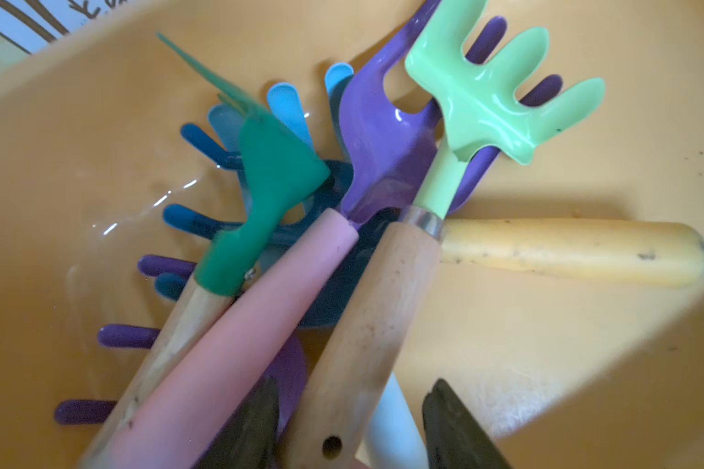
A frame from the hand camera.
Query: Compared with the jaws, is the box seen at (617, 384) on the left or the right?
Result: Right, that's it.
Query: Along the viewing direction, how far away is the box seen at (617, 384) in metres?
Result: The depth is 0.130 m.
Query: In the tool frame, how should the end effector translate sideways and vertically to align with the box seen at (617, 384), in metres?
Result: It's 0.116 m to the right and 0.029 m down.
